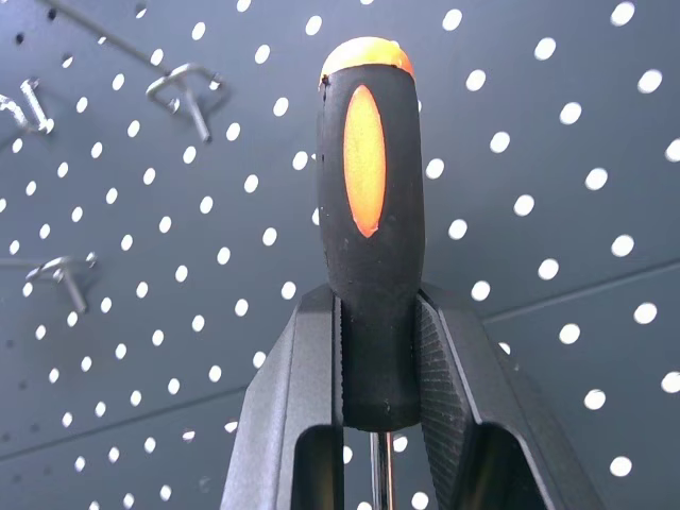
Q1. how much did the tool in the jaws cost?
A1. Can't tell from the photo.

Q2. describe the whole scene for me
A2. Two dark gripper jaws are holding a screwdriver by its black and orange handle, with the metal shaft pointing down. Behind it is a dark grey pegboard full of holes, with a few metal hooks on the left side.

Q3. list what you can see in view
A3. A screwdriver with a black and orange handle, two dark gripper jaws, a grey pegboard and some metal hooks.

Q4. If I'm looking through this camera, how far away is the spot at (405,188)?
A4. 8.3 centimeters

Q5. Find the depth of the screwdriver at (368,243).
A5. 8.1 centimeters

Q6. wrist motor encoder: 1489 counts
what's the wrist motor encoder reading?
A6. The wrist motor encoder reads 1489 counts.

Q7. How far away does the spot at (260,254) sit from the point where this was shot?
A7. 17.3 centimeters

